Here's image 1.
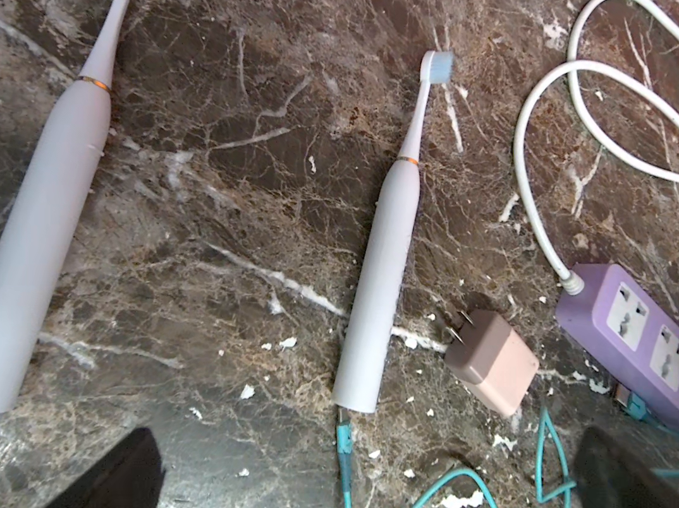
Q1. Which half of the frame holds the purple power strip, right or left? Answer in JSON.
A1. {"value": "right"}

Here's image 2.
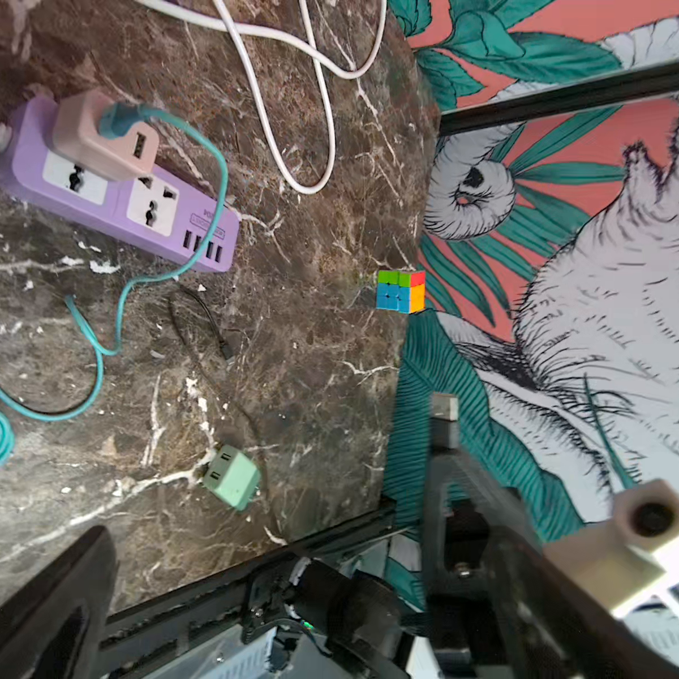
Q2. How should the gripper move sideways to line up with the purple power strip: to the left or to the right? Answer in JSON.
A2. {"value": "left"}

